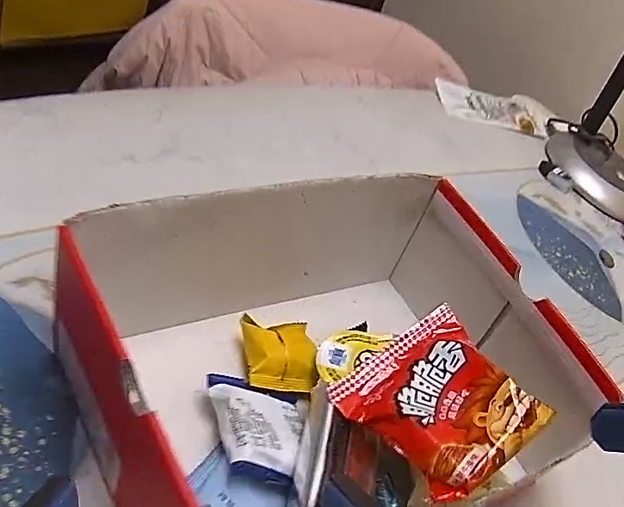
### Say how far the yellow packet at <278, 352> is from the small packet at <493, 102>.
61.8 cm

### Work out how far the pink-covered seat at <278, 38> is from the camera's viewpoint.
84.6 cm

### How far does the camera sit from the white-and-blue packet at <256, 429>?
34.2 cm

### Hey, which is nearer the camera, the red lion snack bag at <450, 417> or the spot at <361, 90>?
The red lion snack bag at <450, 417>

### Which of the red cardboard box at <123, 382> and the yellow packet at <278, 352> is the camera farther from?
The yellow packet

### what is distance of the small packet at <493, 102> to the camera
87.3 cm

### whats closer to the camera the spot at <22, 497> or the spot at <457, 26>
The spot at <22, 497>

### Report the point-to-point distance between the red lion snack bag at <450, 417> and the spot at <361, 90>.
52.5 cm

